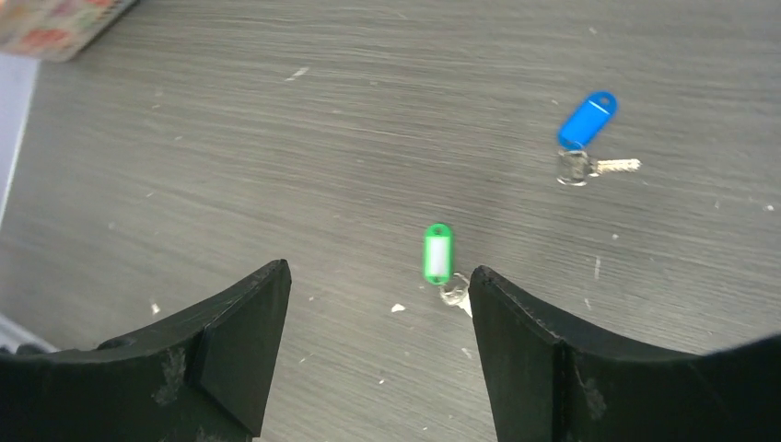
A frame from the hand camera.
> Is the blue tag @ 598,110 narrow enough to fit between fingers that open to 0.4 in?
Options: Yes | No
No
> Image-space vertical direction needed to move the blue tag @ 598,110 onto the green-tagged key @ 437,239: up or down?
Options: down | up
down
> Does the green-tagged key @ 437,239 have a width larger than 2 in?
Options: No | Yes
No
